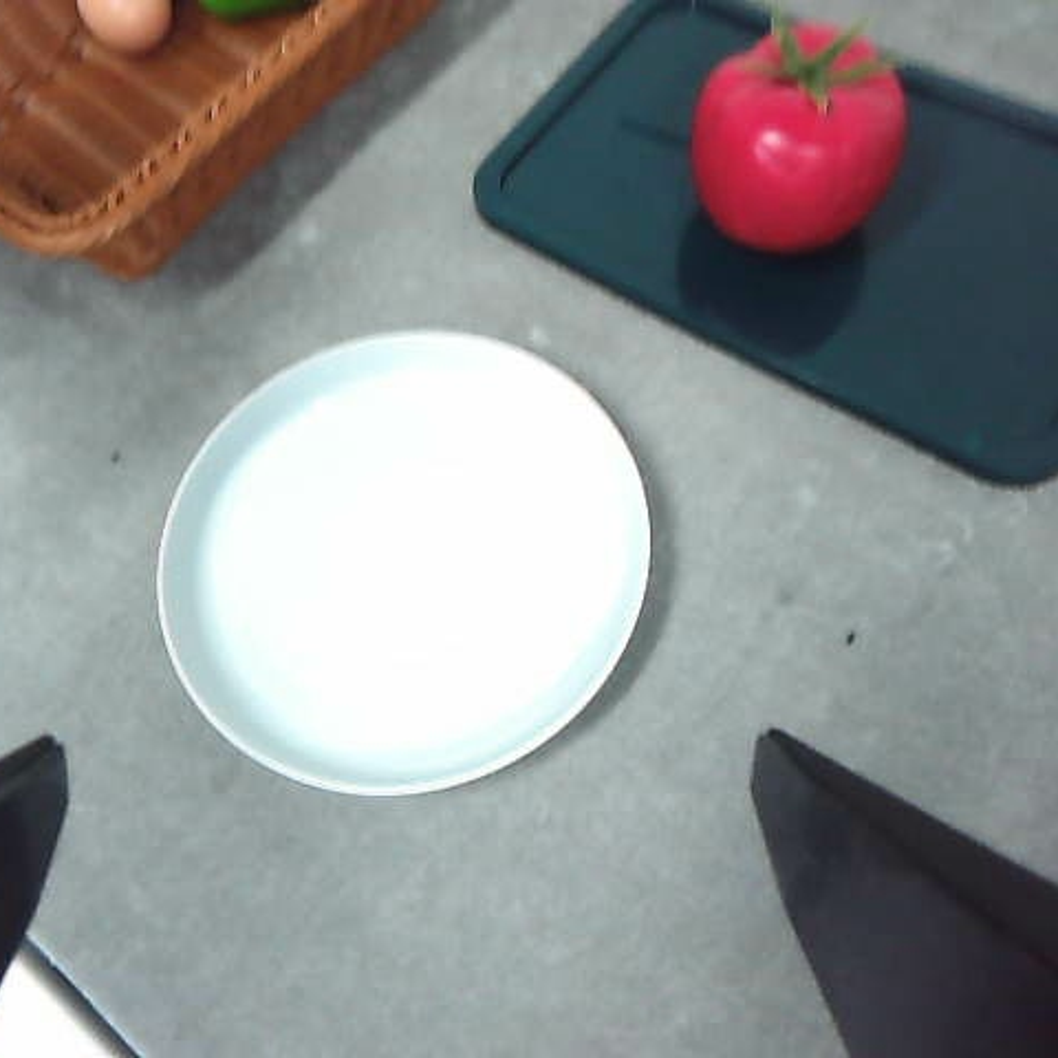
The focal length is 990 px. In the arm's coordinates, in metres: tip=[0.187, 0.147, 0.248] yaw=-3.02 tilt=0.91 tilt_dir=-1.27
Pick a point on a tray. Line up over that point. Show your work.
Tray: at (966, 287)
Spot straight below the gripper: (567, 966)
Offset right in the picture ≈ 0.173 m
Offset up in the picture ≈ 0.240 m
Picture right, in the arm's axes = (cos(yaw), sin(yaw)) = (cos(-3.02), sin(-3.02)) = (-0.993, -0.121)
Picture up, in the arm's axes = (-sin(yaw), cos(yaw)) = (0.121, -0.993)
Move = offset right × picture right + offset up × picture up = 0.173 × (-0.993, -0.121) + 0.240 × (0.121, -0.993) = (-0.143, -0.259) m
Target = tip + move = (0.187, 0.147) + (-0.143, -0.259) = (0.044, -0.112) m
Distance to move = √((-0.143)² + (-0.259)²) = 0.296 m
Lined up already (within 0.02 m)? 0.296 ≥ 0.02, so no
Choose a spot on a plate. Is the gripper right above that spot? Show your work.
Plate: at (404, 558)
Spot straight below the gripper: (567, 966)
Offset right in the picture ≈ -0.051 m
Offset up in the picture ≈ 0.144 m
Picture right, in the arm's axes = (cos(yaw), sin(yaw)) = (cos(-3.02), sin(-3.02)) = (-0.993, -0.121)
Picture up, in the arm's axes = (-sin(yaw), cos(yaw)) = (0.121, -0.993)
Move = offset right × picture right + offset up × picture up = -0.051 × (-0.993, -0.121) + 0.144 × (0.121, -0.993) = (0.068, -0.137) m
Target = tip + move = (0.187, 0.147) + (0.068, -0.137) = (0.255, 0.010) m
Distance to move = √(0.068² + (-0.137)²) = 0.153 m
Lined up (within 0.02 m)? 0.153 ≥ 0.02, so no
